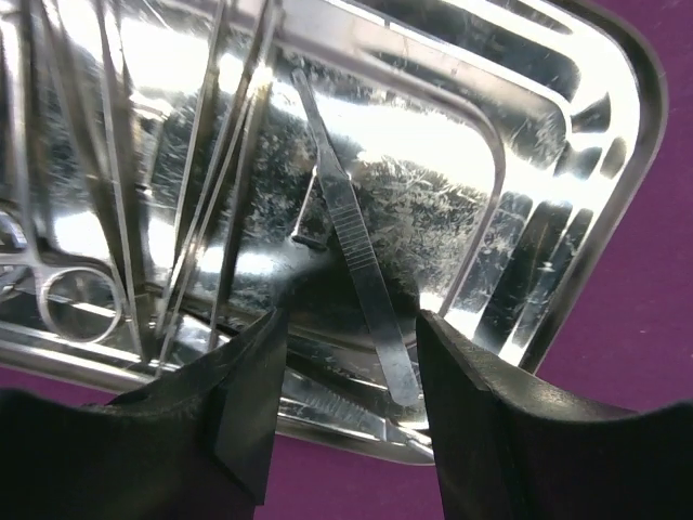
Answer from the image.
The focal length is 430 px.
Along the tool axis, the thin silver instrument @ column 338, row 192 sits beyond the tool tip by 0.027 m.
